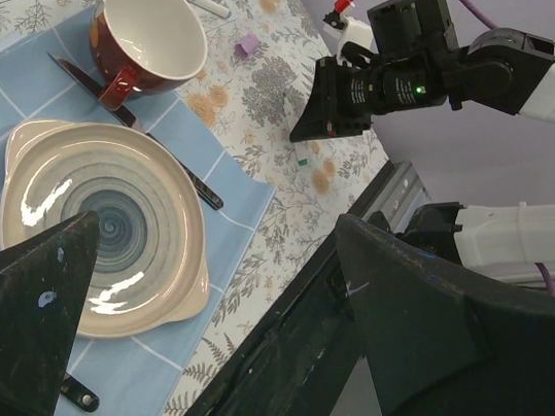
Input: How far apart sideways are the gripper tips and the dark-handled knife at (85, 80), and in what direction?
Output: Left by 132 mm.
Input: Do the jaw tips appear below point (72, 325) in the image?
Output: No.
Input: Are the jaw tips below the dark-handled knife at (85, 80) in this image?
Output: Yes.
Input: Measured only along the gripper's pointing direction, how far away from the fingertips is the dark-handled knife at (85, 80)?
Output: 239 mm.
